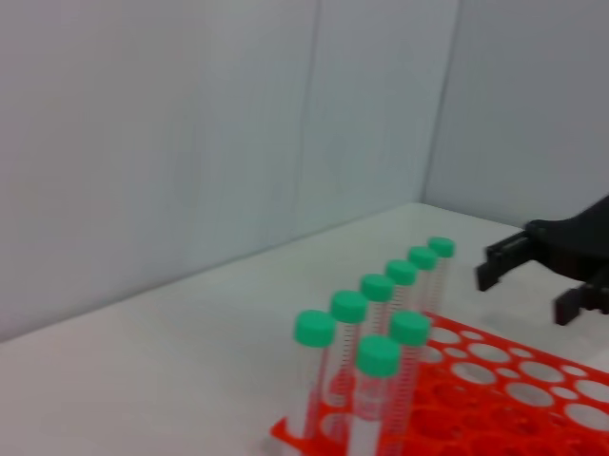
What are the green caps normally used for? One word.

Sealing

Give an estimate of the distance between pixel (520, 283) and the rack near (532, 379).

About 33.0 cm, straight-line.

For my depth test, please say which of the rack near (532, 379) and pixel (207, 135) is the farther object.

Pixel (207, 135) is the farther one.

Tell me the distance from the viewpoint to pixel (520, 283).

Pixel (520, 283) sits about 70.3 cm away.

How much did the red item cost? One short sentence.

I can't tell its price from the photo.

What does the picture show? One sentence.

Several clear tubes with green caps stand in a red rack with round holes on a white surface, with pale walls behind and a dark gripper-like object at the right edge.

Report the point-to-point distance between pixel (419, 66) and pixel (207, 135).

Looks like 43.3 cm.

